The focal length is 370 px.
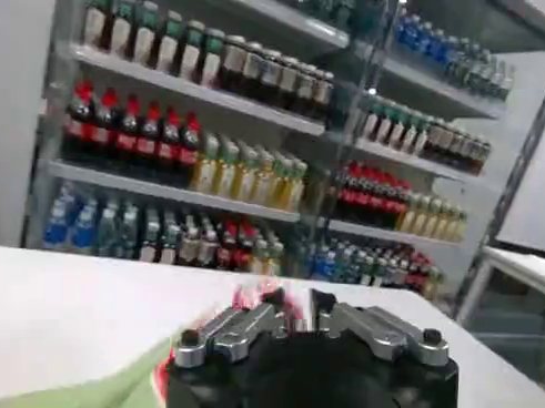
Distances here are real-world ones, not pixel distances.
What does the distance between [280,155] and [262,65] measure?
1.156 ft

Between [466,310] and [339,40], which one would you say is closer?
[339,40]

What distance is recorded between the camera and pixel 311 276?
4.911 feet

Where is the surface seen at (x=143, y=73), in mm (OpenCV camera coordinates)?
(-401, -406, 1147)

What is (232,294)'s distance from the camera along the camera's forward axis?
56.4cm

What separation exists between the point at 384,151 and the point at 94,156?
3.697 feet

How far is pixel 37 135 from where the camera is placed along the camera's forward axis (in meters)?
1.018

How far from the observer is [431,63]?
5.191 ft

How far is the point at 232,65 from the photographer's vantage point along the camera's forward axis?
4.172ft

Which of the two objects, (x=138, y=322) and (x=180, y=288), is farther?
(x=180, y=288)

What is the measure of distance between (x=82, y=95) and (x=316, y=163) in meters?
0.847

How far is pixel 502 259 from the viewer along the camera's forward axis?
165.9 centimetres

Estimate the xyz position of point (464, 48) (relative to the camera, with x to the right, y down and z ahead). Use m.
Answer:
(0.853, -0.692, 1.611)

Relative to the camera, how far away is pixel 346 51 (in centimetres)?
139.7

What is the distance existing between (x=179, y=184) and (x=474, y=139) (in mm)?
1405

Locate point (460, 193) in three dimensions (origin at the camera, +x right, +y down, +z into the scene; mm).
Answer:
(1148, -64, 2219)

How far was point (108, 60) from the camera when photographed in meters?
1.102

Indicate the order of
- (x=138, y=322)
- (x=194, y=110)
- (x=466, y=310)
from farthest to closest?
(x=466, y=310) > (x=194, y=110) > (x=138, y=322)

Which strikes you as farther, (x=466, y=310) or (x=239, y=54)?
(x=466, y=310)

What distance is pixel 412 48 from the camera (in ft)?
4.986

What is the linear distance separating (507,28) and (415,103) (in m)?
0.495

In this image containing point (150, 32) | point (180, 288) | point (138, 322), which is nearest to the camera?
point (138, 322)

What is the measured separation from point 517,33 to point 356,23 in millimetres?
854
